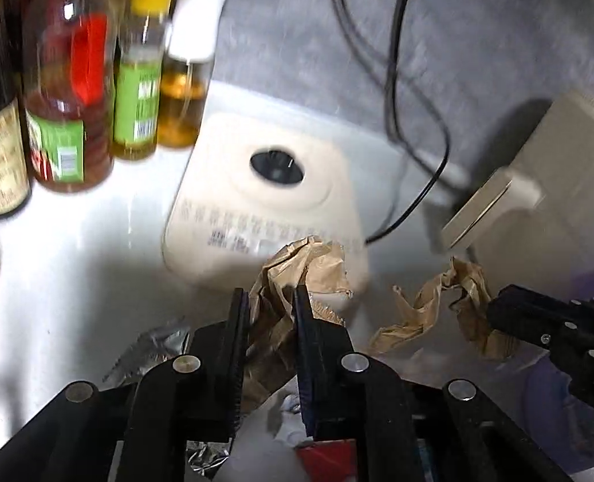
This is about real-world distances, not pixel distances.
distance from the point at (220, 168) to the point at (31, 63) is roughly 8 inches
Relative to the camera, the point at (133, 271) sits at a depth of 10 inches.
Going straight from the point at (133, 271) to the point at (97, 276) covers 1 inch.
Between the point at (31, 63) and the point at (217, 68), the one that lies farther from the camera is the point at (217, 68).
distance from the point at (267, 149) to the point at (217, 68) is roughly 5 inches
The z-distance from the camera to the point at (220, 168) is 13 inches.
The estimated depth of the point at (267, 149) from the camera is 14 inches.
